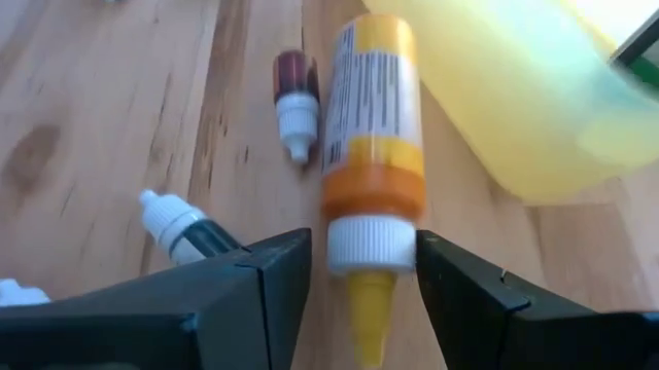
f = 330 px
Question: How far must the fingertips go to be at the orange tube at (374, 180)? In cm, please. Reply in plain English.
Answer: Distance is 2.4 centimeters.

